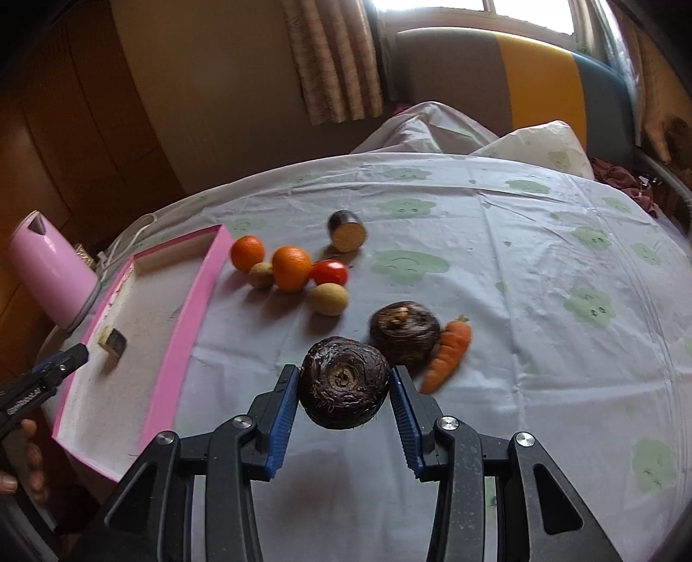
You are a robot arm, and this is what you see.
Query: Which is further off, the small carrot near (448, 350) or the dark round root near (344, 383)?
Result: That would be the small carrot.
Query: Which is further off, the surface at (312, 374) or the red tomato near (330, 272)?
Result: That would be the red tomato near (330, 272).
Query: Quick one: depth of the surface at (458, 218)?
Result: 26.1 centimeters or so.
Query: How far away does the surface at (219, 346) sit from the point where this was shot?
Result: Roughly 21.0 centimeters.
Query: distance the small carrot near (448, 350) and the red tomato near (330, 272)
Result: That's roughly 11.2 centimeters.
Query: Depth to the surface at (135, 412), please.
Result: Approximately 17.1 centimeters.
